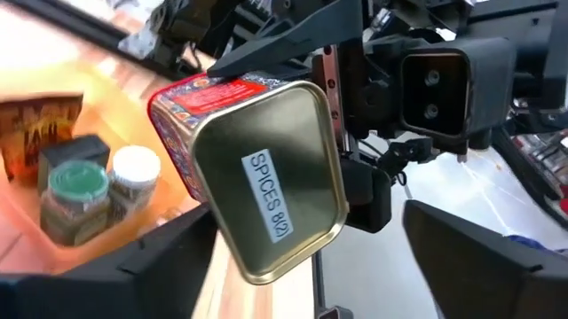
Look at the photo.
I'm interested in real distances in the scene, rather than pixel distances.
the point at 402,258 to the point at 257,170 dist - 87.7 inches.
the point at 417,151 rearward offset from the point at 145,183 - 15.8 inches.
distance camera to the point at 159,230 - 3.1 inches.
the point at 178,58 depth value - 23.8 inches.
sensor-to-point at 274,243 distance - 4.0 inches.
